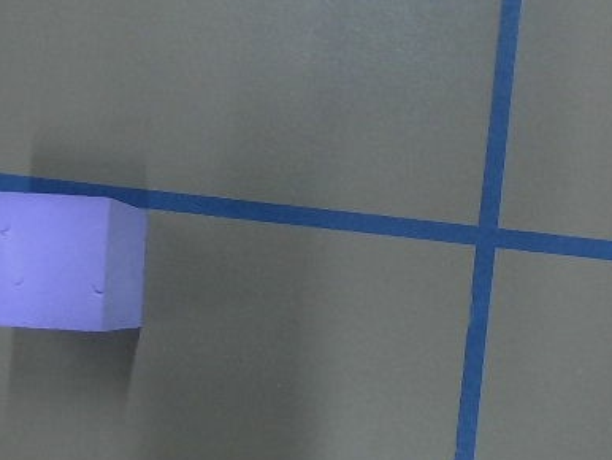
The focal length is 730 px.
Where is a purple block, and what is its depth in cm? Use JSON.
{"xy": [59, 260], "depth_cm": 32.7}
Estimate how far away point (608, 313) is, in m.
0.379
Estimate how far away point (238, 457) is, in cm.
37.9
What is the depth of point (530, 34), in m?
0.389
